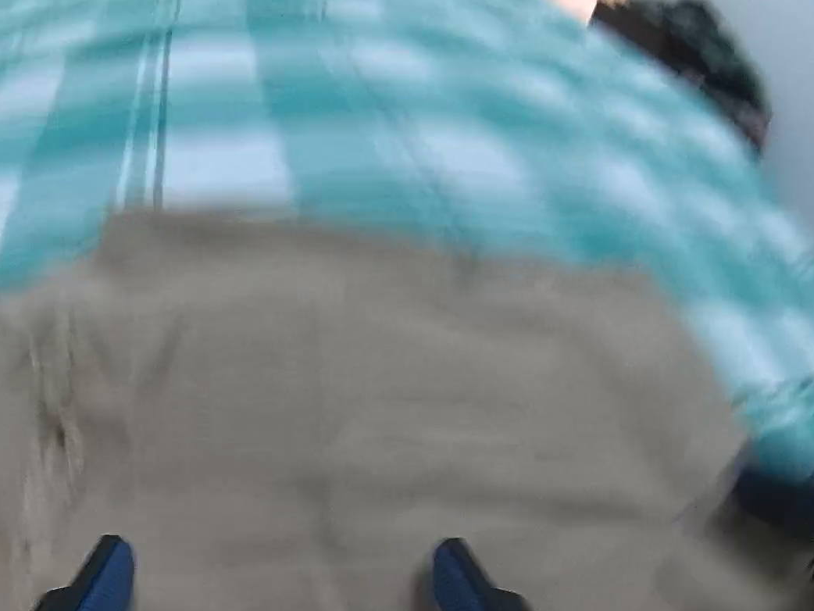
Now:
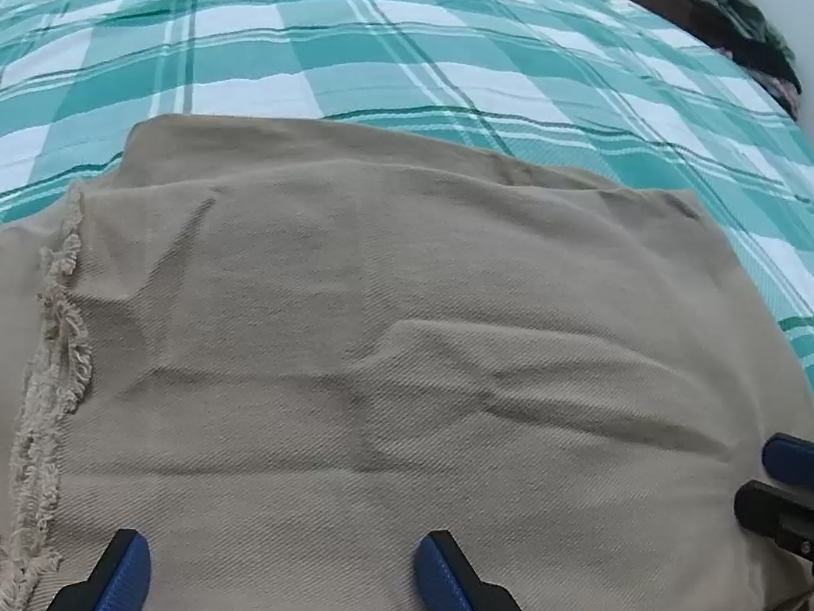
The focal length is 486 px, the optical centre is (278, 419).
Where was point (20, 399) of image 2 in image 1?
[24, 511]
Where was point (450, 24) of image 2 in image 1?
[418, 81]
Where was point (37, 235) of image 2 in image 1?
[19, 331]
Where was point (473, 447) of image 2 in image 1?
[423, 557]
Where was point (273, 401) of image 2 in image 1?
[253, 524]
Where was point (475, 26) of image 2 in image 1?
[442, 82]
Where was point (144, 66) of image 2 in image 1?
[116, 119]
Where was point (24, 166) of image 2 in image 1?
out of view
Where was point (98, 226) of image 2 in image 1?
[83, 334]
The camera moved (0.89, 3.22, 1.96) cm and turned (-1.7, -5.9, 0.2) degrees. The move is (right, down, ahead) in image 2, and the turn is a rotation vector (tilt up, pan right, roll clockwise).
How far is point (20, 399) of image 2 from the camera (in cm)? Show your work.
Match in image 1: (24, 511)
Lens distortion: too large to triangulate
Depth ≈ 13.2 cm
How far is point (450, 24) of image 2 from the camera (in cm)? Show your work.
Match in image 1: (418, 81)
Lens distortion: too large to triangulate
Depth ≈ 30.9 cm
